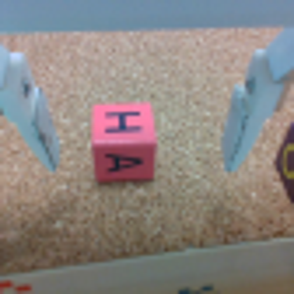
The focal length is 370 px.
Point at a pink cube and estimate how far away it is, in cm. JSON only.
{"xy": [124, 138], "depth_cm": 20.4}
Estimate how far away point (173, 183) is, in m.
0.23
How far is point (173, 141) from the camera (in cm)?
25.0
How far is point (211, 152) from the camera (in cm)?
24.4
